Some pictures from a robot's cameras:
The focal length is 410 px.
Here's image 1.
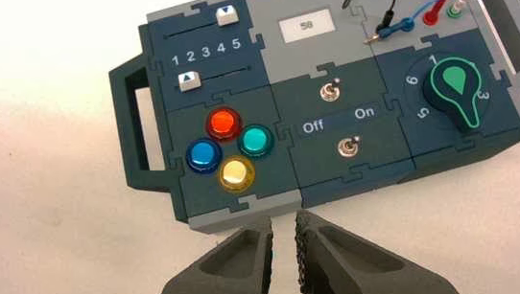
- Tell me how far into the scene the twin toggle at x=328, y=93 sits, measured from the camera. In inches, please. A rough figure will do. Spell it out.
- Fourteen inches.
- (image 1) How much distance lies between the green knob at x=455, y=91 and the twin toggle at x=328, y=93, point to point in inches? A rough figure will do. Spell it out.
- Four inches.
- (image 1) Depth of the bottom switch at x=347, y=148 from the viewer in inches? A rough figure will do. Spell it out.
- Fourteen inches.
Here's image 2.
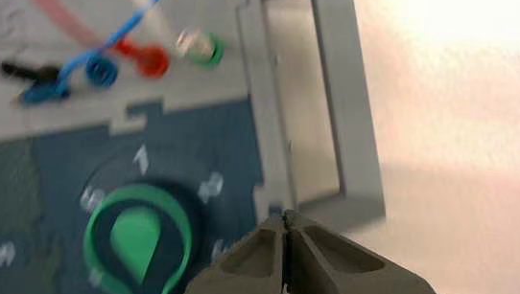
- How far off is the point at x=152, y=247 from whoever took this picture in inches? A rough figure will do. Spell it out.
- Six inches.
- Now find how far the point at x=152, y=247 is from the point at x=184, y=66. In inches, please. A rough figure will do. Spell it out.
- Three inches.
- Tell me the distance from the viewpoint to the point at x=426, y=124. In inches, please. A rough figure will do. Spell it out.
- Ten inches.
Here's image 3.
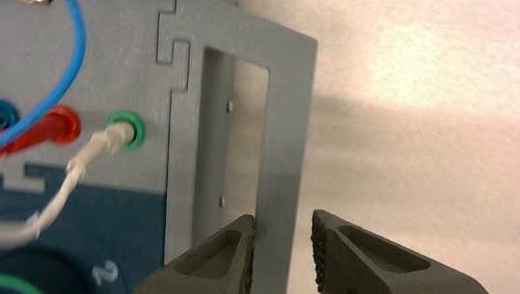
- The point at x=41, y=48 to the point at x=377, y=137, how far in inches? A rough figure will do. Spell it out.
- Six inches.
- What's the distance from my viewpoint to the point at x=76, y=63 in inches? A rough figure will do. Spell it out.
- Five inches.
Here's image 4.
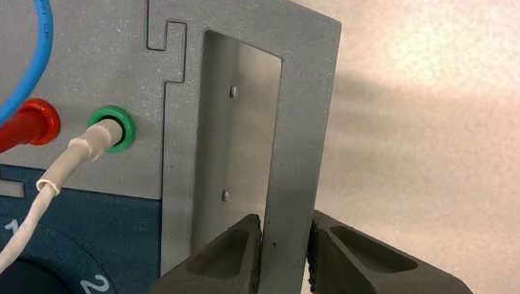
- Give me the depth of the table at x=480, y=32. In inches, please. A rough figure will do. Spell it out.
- Seven inches.
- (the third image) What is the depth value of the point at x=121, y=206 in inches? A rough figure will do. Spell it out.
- Six inches.
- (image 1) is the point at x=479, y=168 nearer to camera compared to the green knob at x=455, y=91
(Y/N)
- N.
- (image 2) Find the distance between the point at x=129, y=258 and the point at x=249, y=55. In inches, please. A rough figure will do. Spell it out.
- Four inches.
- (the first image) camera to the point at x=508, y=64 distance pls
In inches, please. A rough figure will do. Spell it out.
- Fifteen inches.
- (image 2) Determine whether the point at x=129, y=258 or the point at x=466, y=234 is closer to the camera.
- The point at x=129, y=258.
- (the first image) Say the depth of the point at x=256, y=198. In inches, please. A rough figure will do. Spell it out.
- Fourteen inches.
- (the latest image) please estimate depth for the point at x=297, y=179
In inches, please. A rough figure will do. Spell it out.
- Five inches.
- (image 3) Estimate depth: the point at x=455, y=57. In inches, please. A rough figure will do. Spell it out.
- Eight inches.
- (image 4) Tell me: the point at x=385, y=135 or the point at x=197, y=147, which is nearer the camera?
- The point at x=197, y=147.
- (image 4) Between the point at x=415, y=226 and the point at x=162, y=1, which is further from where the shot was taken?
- The point at x=415, y=226.
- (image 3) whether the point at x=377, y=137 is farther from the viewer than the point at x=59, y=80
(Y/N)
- Y.
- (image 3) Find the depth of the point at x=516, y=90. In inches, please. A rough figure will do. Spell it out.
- Eight inches.
